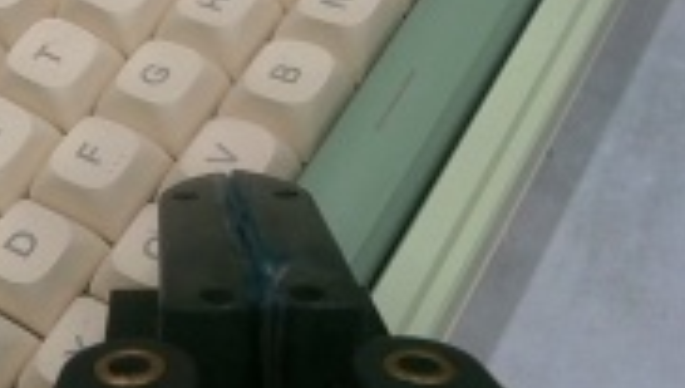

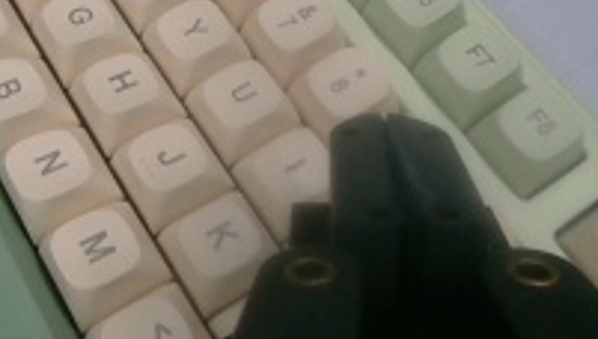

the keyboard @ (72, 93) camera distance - 13 cm
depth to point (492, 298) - 7 cm
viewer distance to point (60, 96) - 13 cm
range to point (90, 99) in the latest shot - 13 cm
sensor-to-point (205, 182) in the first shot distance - 12 cm
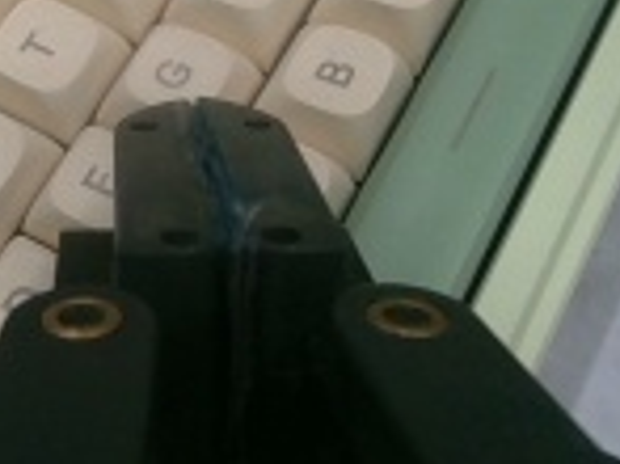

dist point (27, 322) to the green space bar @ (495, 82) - 8 cm
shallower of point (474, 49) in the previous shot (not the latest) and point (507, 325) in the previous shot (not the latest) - point (507, 325) in the previous shot (not the latest)
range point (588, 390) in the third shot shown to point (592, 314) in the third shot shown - 1 cm
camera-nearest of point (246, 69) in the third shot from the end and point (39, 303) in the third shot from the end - point (39, 303) in the third shot from the end
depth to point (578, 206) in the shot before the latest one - 13 cm
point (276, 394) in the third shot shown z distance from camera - 9 cm
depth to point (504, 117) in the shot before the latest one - 13 cm
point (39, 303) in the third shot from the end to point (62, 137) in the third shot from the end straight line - 3 cm
